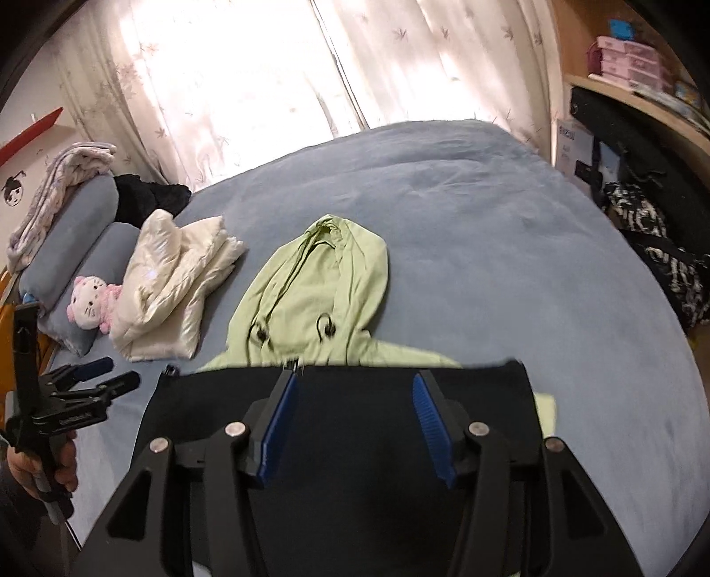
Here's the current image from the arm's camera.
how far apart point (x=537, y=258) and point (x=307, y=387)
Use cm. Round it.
around 35 centimeters
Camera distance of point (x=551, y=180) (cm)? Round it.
around 42 centimeters
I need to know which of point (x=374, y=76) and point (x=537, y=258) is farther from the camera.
point (x=374, y=76)
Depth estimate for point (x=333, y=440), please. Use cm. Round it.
around 24 centimeters
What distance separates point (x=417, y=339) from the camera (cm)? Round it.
around 31 centimeters
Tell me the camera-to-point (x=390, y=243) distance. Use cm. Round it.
around 42 centimeters
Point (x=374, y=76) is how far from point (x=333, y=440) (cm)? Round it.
around 109 centimeters
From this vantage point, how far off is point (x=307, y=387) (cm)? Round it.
around 29 centimeters
